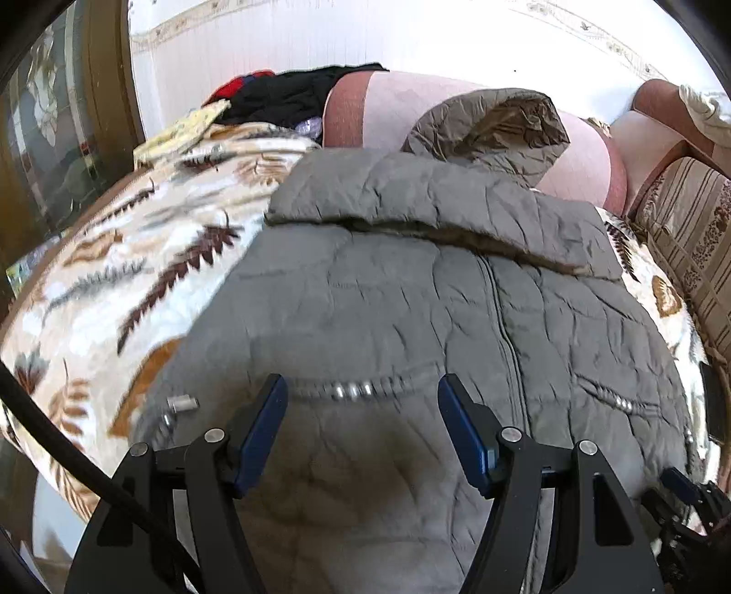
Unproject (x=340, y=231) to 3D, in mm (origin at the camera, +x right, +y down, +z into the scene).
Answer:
(-26, -80, 297)

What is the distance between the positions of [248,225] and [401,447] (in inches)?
13.01

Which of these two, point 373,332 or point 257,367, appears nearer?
point 257,367

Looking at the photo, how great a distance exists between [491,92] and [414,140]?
0.548 feet

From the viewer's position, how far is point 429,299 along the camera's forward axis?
24.1cm

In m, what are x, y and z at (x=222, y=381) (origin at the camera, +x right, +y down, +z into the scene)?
(-0.101, 0.054, 0.177)

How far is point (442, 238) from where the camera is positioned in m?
0.296

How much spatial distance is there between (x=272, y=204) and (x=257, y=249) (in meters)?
0.073

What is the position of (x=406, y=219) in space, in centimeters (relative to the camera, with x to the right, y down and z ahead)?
(4.4, -8.8, 27.6)

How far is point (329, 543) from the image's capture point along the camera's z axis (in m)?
0.113

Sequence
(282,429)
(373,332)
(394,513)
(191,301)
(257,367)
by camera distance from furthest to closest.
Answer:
(191,301) > (373,332) > (257,367) > (282,429) > (394,513)

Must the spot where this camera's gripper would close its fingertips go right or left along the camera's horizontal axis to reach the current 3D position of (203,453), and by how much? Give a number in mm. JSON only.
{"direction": "left", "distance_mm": 46}

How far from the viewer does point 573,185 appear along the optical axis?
0.489 m

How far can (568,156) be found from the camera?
45.7cm

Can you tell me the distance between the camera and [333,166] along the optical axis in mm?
335

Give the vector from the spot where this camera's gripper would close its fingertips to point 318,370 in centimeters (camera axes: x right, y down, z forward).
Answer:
(-3.2, 1.1, 6.1)

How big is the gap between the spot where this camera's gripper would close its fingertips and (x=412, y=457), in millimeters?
67

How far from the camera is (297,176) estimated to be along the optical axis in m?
0.329

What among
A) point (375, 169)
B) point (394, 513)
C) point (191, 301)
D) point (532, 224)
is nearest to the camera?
point (394, 513)

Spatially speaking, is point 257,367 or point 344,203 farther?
point 344,203

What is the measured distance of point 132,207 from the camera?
1.364ft

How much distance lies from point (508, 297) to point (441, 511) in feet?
0.666

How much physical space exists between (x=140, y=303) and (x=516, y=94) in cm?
62.9

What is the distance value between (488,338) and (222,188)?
1.594 ft

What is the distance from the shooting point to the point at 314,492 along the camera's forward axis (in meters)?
0.135

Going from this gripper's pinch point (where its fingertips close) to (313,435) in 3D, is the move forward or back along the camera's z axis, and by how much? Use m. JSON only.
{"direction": "forward", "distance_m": 0.030}

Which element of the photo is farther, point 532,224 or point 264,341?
point 532,224
